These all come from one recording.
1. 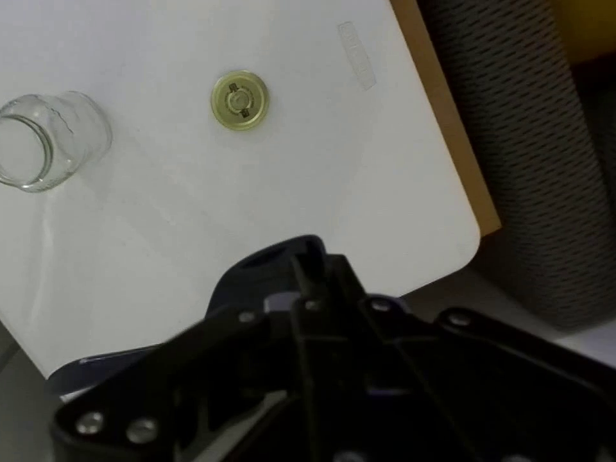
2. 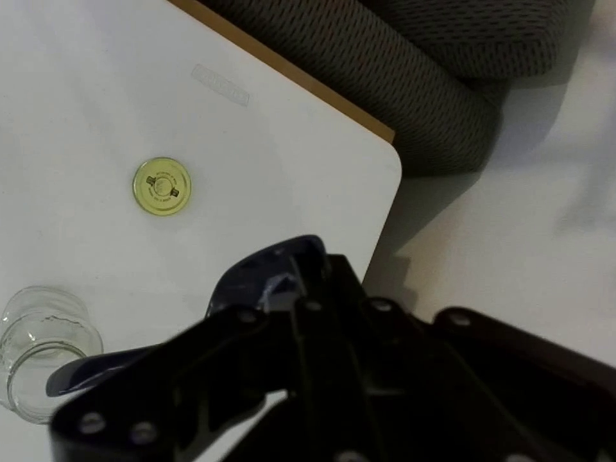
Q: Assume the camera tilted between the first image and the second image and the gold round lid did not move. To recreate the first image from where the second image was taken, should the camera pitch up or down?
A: down
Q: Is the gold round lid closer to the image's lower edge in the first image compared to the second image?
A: no
